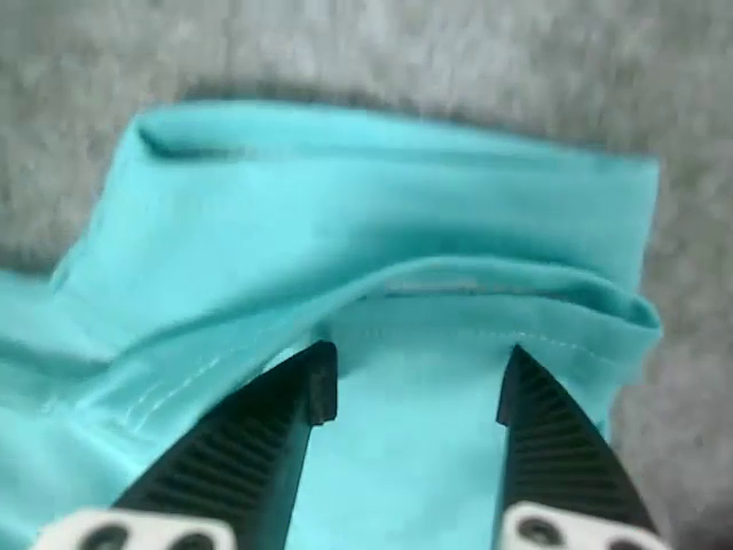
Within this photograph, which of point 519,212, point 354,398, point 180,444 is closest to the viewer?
point 180,444

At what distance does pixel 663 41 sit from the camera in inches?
4.13

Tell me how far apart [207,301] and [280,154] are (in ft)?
0.13

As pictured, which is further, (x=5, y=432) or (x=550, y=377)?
(x=5, y=432)

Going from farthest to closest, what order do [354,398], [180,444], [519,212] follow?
[354,398]
[519,212]
[180,444]

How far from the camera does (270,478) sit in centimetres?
8.7

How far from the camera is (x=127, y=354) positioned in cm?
12.6

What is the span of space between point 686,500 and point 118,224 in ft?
0.55

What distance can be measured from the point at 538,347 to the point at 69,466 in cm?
12.6

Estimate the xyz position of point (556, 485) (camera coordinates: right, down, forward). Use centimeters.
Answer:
(2.9, 3.4, 8.3)

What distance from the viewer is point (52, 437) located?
5.29 inches

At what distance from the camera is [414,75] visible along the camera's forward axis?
0.351 feet

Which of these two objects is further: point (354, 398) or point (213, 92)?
point (354, 398)

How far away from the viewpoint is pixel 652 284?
12.3 centimetres

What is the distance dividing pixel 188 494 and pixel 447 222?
0.233ft

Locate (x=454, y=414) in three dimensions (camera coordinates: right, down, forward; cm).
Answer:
(1.9, 3.5, 13.2)

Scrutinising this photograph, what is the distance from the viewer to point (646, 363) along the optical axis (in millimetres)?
132

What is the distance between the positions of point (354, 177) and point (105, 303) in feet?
0.21

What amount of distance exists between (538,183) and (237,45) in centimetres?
6.8

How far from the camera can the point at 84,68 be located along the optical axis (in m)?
0.11

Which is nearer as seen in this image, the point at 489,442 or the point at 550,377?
the point at 550,377

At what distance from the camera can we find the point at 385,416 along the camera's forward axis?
13.3 centimetres

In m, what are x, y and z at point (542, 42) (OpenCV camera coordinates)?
(0.033, -0.047, 0.105)
